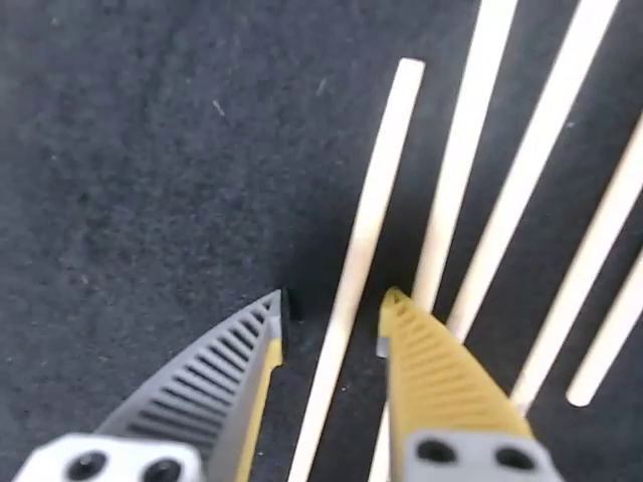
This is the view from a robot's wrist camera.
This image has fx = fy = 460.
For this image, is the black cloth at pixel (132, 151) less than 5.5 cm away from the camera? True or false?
false

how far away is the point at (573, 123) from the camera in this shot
9.4 cm, roughly.

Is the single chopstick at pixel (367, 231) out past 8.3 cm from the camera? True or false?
true

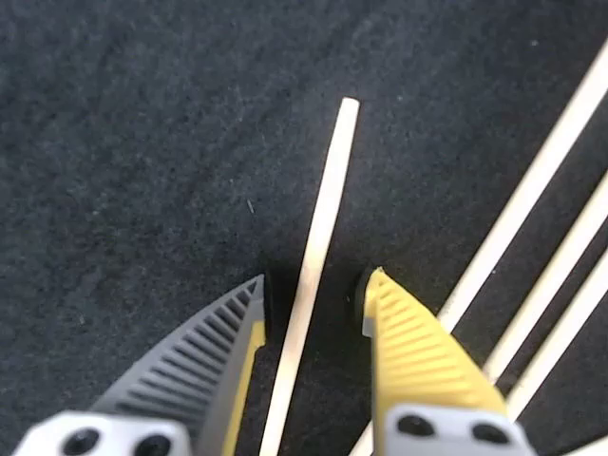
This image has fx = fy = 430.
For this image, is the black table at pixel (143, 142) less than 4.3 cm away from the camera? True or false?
false

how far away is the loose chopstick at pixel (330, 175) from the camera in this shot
11.2 cm, roughly.

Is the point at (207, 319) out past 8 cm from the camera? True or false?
true

